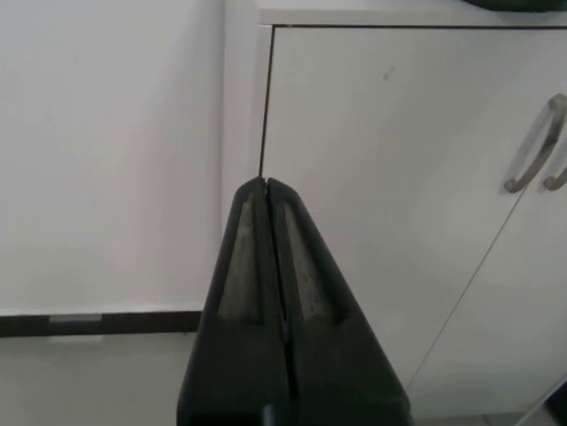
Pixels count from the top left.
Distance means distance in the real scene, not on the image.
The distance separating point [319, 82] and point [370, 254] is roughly 7 in.
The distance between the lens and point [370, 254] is 15 in.
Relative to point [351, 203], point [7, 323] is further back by 10 in.
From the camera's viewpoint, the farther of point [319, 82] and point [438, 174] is point [438, 174].
